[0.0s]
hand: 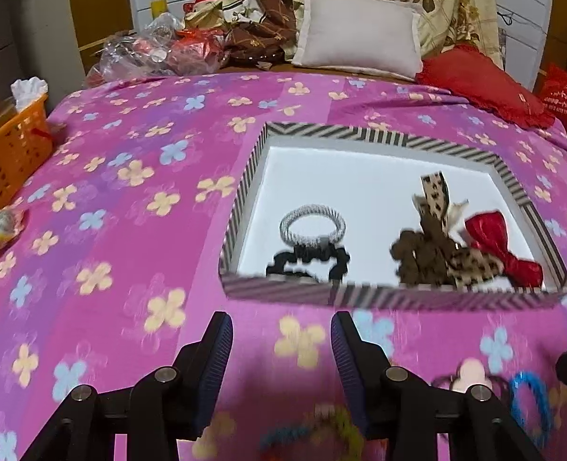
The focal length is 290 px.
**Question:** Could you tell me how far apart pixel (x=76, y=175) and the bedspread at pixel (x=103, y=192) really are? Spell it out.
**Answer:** one hundred three millimetres

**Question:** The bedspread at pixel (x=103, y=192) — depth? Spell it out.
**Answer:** three hundred fifteen millimetres

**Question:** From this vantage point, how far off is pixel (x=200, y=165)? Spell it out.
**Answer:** three hundred forty-six millimetres

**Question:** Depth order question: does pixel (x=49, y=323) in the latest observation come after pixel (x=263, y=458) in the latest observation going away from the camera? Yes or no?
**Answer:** yes

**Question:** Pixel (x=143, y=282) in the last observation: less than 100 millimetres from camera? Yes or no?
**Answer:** no

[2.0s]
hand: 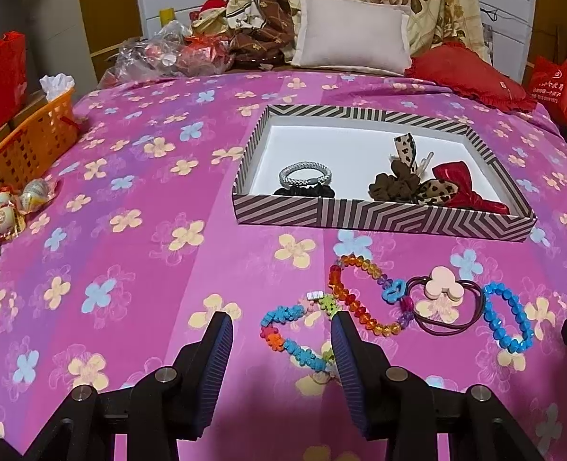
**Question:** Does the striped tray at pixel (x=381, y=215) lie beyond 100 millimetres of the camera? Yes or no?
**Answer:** yes

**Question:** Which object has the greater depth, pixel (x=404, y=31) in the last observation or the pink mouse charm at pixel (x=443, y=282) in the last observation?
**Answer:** pixel (x=404, y=31) in the last observation

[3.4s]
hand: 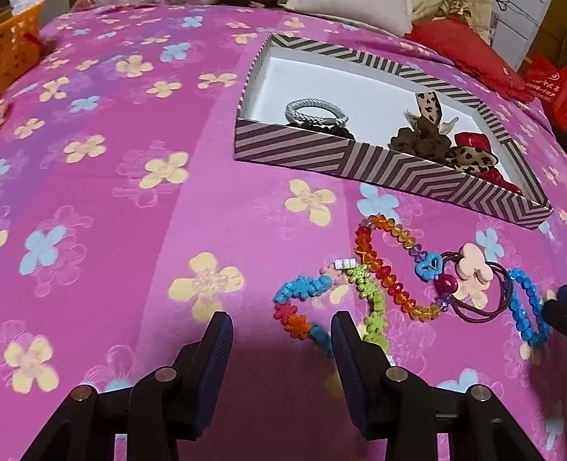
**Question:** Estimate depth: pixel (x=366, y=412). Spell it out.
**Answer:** sixty-five millimetres

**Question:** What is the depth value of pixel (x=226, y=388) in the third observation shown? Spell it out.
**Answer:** one hundred twenty-three millimetres

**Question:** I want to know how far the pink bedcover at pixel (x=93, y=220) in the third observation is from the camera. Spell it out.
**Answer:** one hundred sixty-three millimetres

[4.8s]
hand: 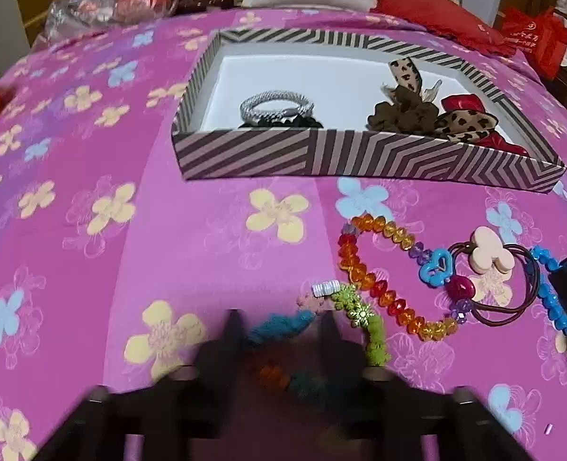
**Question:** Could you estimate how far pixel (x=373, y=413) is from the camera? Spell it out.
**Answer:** sixty-two millimetres

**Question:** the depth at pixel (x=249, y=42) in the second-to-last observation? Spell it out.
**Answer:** three hundred fifty-three millimetres

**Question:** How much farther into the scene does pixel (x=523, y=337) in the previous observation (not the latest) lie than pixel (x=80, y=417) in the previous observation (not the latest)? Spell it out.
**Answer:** one hundred eight millimetres

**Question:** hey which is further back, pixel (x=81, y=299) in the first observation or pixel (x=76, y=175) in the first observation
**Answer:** pixel (x=76, y=175) in the first observation

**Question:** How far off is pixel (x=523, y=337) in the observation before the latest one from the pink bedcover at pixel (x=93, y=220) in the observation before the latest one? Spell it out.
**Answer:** three hundred twenty-seven millimetres

